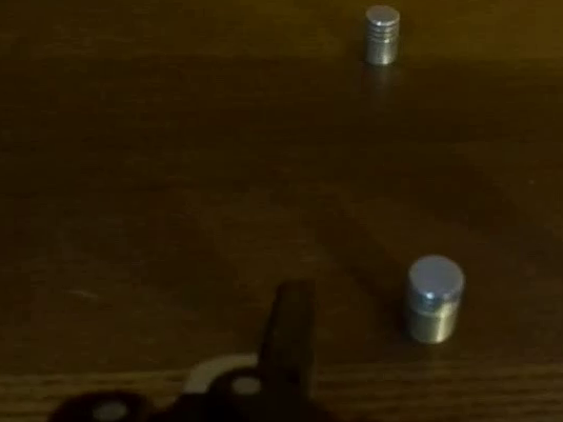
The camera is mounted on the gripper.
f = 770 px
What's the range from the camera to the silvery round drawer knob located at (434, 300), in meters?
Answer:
0.162 m
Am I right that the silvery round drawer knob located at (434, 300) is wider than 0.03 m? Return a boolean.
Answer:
false
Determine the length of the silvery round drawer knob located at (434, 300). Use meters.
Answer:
0.020 m
